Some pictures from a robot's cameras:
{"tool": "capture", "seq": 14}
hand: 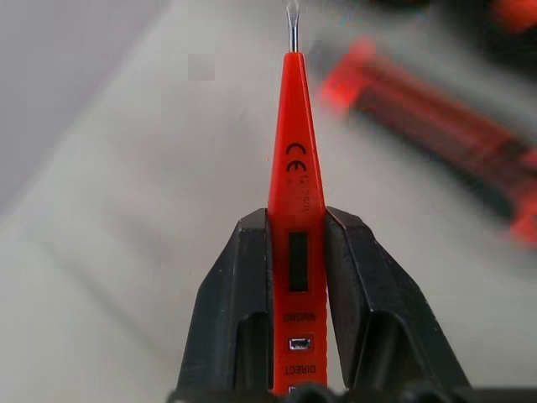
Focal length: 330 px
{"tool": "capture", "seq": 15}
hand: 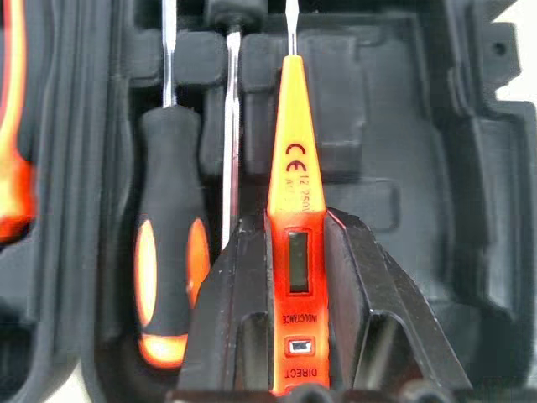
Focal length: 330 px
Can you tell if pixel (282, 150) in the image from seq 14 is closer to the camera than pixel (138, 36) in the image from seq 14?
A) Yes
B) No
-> A
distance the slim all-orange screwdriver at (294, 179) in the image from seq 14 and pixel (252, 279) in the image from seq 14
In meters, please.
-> 0.034 metres
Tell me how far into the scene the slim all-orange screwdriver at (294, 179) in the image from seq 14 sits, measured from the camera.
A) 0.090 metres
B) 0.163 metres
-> A
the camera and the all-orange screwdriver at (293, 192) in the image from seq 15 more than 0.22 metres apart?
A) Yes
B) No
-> B
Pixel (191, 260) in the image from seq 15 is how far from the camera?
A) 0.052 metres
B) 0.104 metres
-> B
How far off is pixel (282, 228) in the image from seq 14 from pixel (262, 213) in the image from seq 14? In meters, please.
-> 0.007 metres
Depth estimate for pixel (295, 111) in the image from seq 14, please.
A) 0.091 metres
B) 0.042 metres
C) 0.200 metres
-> A
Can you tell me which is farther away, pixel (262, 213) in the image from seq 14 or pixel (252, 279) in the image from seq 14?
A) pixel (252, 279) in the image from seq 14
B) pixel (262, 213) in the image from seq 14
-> B
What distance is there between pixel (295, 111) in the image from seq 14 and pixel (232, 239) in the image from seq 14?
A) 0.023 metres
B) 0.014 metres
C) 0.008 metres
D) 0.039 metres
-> D
